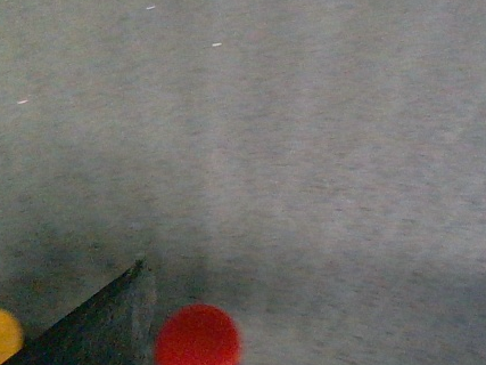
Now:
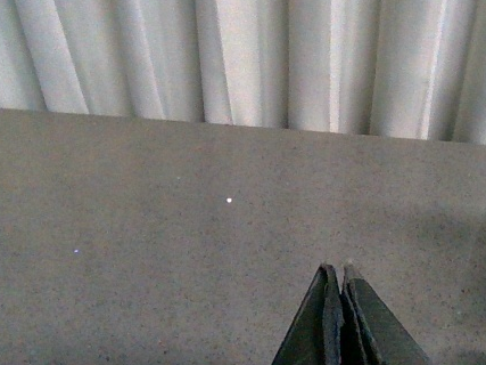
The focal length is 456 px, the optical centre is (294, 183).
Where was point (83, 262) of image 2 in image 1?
[33, 119]
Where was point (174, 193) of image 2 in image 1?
[145, 29]
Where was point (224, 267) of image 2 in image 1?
[213, 136]
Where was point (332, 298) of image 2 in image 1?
on the gripper
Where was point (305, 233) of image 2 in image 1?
[310, 97]
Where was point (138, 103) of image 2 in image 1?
out of view
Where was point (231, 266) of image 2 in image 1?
[221, 135]
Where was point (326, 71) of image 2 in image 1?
out of view
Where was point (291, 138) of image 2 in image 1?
out of view
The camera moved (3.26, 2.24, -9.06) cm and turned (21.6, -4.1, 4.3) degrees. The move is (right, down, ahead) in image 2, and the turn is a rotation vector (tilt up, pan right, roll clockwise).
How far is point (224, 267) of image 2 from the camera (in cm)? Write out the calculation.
Same point in image 1: (213, 136)
Lens distortion: small
Corrected for the turn = (213, 136) rotated by (-21.6, 4.1, -4.3) degrees = (248, 316)
Parallax in y = 316 - 267 = 49 px
Pixels from centre = 316 - 183 = 133 px
Depth = (focal length · move down - pixels from centre · move ahead) / parallax = (456 · 2.24 - 133 · (-9.06)) / 49 = (1021.44 - (-1204.98)) / 49 = 2226.42 / 49 = 45.4 cm
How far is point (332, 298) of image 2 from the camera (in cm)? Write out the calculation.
Same point in image 1: it moves with the camera, so can't triangulate
Depth ≈ 8.5 cm
